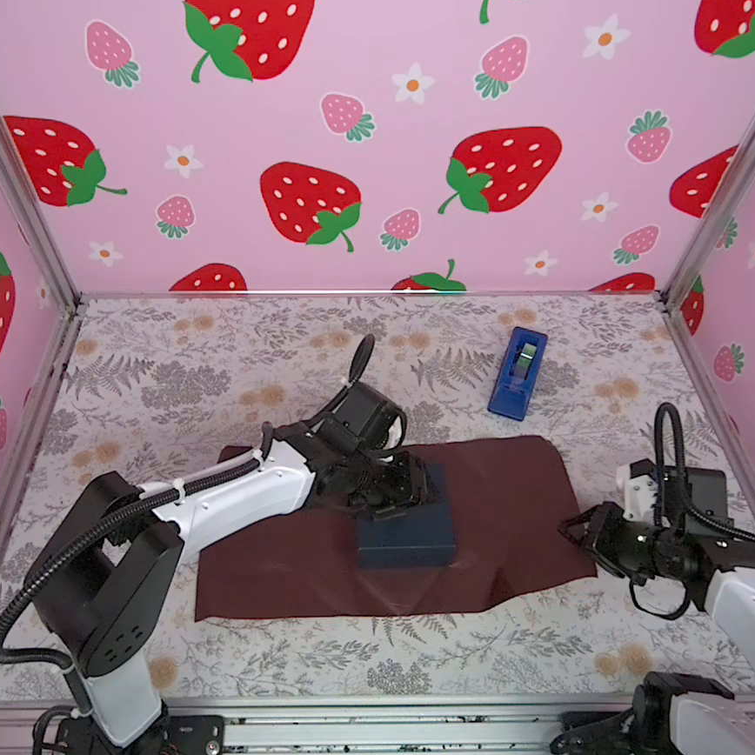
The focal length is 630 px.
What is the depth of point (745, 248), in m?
1.066
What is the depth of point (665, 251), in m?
1.213
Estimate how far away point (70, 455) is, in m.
1.018
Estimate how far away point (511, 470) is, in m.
0.960
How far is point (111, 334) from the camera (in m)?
1.184
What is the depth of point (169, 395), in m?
1.096
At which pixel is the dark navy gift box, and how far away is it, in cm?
(398, 542), 84.1 cm
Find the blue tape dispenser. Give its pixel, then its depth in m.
(513, 387), 1.020 m
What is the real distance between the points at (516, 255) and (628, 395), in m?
0.331
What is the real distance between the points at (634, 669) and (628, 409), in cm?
42.2
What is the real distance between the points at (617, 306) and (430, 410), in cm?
45.9
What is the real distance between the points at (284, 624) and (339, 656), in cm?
8.3
